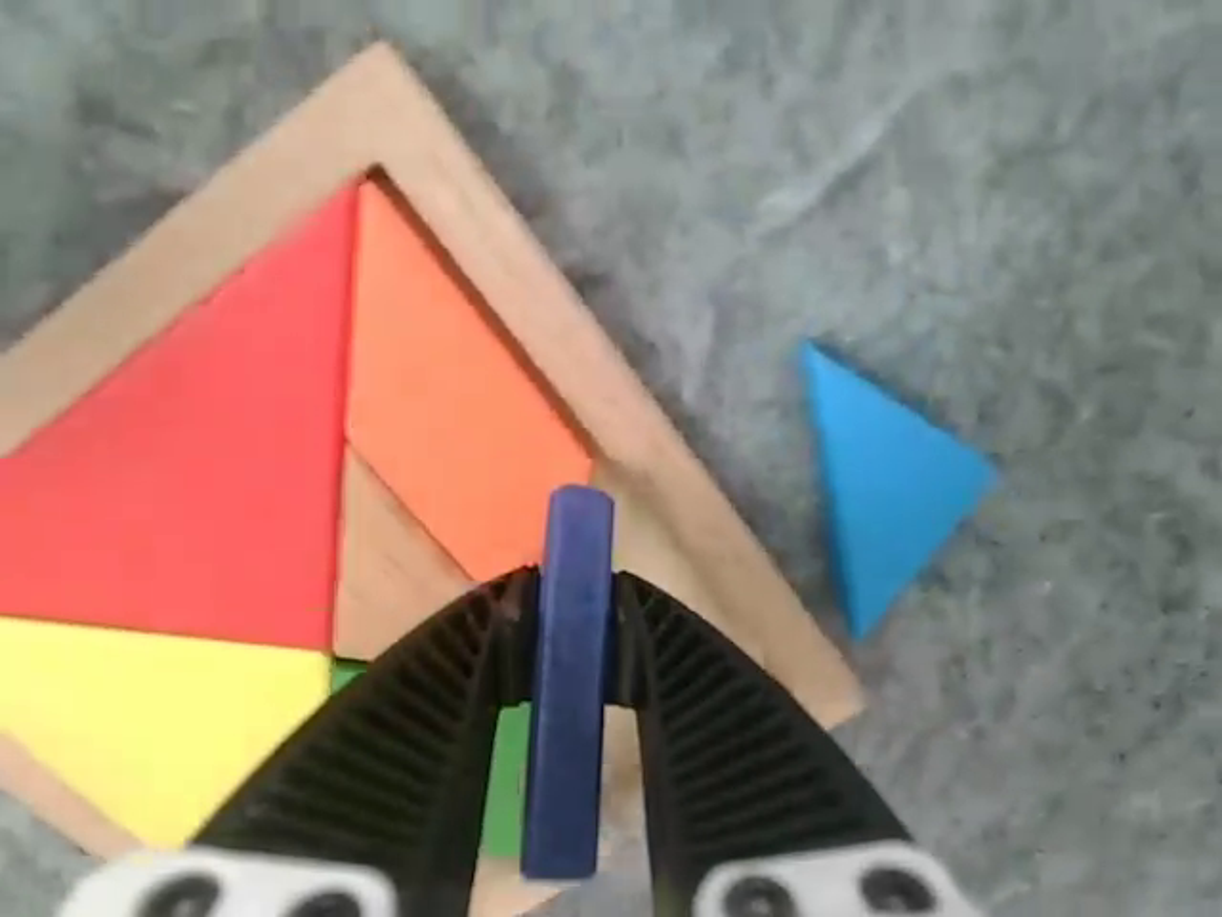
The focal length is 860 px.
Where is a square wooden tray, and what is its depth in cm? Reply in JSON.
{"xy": [461, 218], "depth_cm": 11.9}
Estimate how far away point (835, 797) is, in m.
0.087
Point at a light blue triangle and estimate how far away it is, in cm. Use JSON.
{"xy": [883, 476], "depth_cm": 13.1}
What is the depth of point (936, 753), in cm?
16.0
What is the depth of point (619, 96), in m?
0.120
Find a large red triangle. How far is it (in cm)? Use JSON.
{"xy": [191, 497], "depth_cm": 13.0}
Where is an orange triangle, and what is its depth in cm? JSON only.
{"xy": [440, 384], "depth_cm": 12.8}
